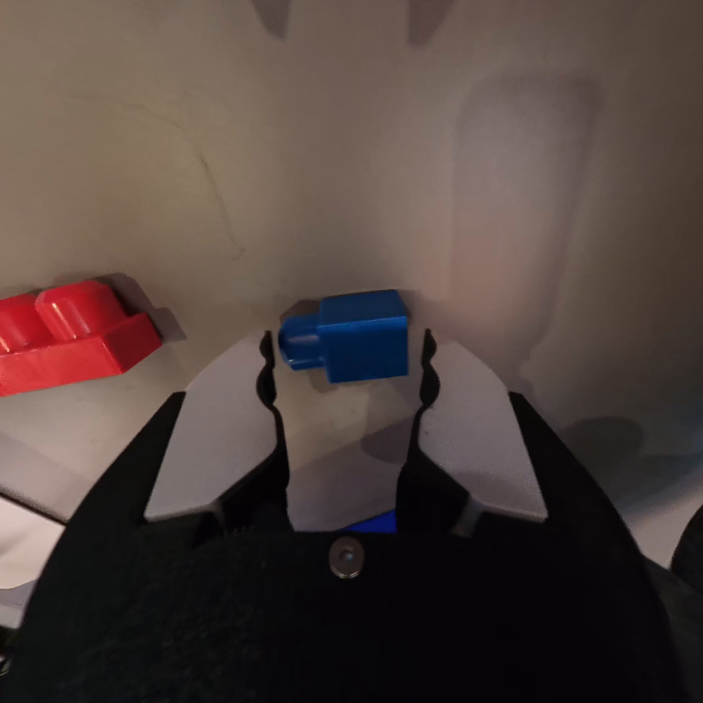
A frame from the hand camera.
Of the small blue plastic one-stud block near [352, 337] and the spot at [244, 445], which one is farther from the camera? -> Comparing the small blue plastic one-stud block near [352, 337] and the spot at [244, 445], the more distant object is the small blue plastic one-stud block near [352, 337].
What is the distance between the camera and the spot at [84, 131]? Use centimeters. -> In this image, the depth of the spot at [84, 131] is roughly 10.9 centimeters.
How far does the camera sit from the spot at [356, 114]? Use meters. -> Looking through the camera, the spot at [356, 114] is about 0.110 meters away.
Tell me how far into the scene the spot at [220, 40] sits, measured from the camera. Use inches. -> The camera is separated from the spot at [220, 40] by 3.9 inches.
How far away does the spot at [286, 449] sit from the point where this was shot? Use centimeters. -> The camera sees the spot at [286, 449] at a depth of 7.5 centimeters.
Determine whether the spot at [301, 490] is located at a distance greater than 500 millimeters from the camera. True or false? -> False.
